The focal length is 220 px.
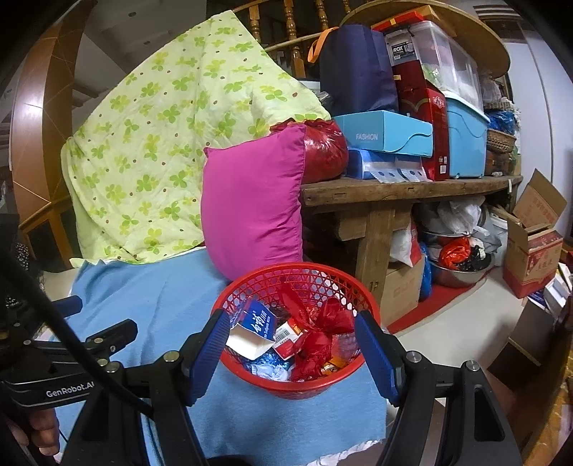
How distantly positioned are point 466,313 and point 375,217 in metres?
0.856

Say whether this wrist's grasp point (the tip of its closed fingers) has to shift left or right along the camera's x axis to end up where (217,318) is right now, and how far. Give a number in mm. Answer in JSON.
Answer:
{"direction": "left", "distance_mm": 41}

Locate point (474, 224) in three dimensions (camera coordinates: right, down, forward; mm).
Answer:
(904, -138, 791)

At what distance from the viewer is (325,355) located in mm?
259

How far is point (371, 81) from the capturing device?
479 millimetres

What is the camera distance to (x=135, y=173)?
2.912 feet

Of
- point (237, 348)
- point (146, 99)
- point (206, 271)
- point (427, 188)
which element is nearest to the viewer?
point (237, 348)

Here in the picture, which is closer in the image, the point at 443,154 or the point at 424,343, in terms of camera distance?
the point at 443,154

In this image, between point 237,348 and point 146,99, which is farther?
point 146,99

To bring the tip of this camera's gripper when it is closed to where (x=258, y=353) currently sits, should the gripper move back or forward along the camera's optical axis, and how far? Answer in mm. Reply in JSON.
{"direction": "forward", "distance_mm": 134}

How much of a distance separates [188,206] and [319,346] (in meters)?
0.960

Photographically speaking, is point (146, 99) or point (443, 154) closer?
point (443, 154)

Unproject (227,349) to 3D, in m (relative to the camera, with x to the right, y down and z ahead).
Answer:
(-0.081, 0.125, 0.259)

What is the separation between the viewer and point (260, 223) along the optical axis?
15.92 inches

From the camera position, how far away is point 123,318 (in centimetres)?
48.4

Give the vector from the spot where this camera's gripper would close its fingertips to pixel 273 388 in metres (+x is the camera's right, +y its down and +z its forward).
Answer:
(-0.019, 0.106, 0.072)

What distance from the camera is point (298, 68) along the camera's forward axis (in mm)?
1019

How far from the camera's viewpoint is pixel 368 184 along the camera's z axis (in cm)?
47.5

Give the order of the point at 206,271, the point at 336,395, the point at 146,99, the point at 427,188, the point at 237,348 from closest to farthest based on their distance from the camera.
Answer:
the point at 237,348, the point at 336,395, the point at 427,188, the point at 206,271, the point at 146,99

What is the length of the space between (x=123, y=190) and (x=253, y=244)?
97.7cm

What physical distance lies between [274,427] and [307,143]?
1.778 feet

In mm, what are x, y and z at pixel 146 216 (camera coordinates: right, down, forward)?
(-728, -184, 936)

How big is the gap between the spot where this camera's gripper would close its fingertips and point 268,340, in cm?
15.8

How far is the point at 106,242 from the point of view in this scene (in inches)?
35.16

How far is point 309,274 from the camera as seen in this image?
0.398 meters

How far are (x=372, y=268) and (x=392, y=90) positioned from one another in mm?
580

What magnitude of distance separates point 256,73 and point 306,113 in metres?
0.358
